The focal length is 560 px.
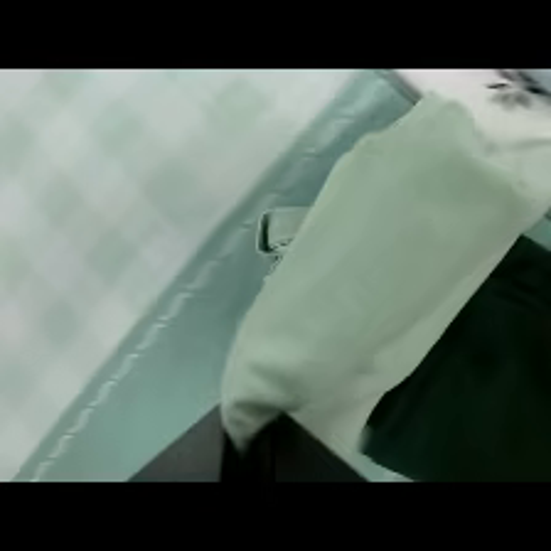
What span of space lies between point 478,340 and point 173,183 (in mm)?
271

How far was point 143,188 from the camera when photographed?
1.607 ft

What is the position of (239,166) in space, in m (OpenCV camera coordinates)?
(0.000, -0.114, 0.456)

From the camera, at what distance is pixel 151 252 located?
1.604ft

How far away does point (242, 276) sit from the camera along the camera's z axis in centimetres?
45.9

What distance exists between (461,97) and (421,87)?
0.029m

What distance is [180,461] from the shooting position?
14.1 cm

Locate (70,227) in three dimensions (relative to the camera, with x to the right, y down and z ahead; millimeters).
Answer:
(-155, -72, 517)

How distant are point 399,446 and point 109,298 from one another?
0.900ft

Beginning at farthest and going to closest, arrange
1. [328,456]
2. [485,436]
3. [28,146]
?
[28,146], [485,436], [328,456]

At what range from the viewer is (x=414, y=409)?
0.383 m

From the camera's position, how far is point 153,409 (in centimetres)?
49.0

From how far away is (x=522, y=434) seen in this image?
37.3cm

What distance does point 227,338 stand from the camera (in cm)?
46.4

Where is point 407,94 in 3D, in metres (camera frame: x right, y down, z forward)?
(0.120, -0.152, 0.404)

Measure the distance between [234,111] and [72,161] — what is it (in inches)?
6.34

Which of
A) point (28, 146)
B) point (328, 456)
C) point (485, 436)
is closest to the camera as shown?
point (328, 456)

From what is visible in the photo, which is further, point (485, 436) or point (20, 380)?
point (20, 380)

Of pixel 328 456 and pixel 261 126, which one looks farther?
pixel 261 126

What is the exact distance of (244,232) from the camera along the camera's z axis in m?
0.457

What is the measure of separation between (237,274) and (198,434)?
307 mm

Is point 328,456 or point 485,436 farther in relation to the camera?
point 485,436

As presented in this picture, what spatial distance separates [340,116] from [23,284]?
326mm
